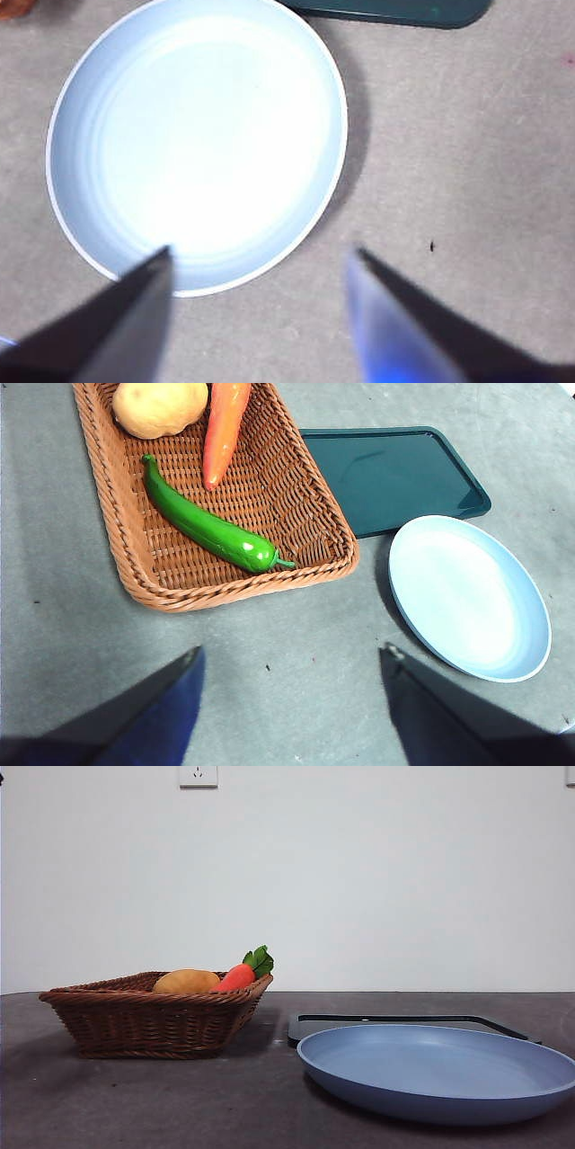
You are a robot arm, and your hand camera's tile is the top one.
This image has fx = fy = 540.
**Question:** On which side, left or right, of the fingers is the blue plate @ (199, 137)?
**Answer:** It's left for the blue plate @ (199, 137).

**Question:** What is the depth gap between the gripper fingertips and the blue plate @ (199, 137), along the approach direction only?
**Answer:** 23.6 centimeters or so.

